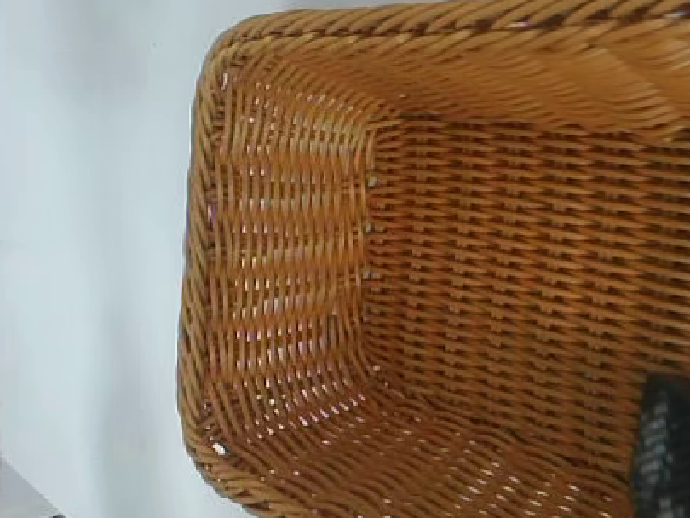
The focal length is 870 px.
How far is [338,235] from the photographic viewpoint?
0.392 meters

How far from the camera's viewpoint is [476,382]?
354 millimetres

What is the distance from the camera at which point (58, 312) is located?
666 millimetres

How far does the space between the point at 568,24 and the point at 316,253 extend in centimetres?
18.6

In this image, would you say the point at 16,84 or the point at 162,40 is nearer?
the point at 162,40

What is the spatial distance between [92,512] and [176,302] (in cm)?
19.5

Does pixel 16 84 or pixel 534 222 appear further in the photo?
pixel 16 84

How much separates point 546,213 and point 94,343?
397mm

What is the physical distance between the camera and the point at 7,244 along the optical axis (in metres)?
0.738

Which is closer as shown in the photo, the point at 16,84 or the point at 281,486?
the point at 281,486

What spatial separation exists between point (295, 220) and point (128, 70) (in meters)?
0.247

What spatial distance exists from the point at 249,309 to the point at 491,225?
11.0cm

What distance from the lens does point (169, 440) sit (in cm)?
55.2

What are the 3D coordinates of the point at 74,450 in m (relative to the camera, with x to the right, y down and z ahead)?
(-0.200, 0.141, 0.653)

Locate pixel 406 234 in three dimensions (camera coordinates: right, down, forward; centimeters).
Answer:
(2.6, -1.1, 37.7)

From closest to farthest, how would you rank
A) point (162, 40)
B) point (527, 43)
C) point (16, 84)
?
point (527, 43) → point (162, 40) → point (16, 84)

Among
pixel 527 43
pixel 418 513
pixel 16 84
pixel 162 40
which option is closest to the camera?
pixel 527 43

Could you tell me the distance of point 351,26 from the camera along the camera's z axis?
288 mm

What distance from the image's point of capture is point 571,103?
0.287m

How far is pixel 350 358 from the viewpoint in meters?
0.401

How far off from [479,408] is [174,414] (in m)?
0.252

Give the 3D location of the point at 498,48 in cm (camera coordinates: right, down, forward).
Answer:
(4.4, -6.0, 24.8)

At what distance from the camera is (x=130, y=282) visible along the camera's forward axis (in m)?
0.580
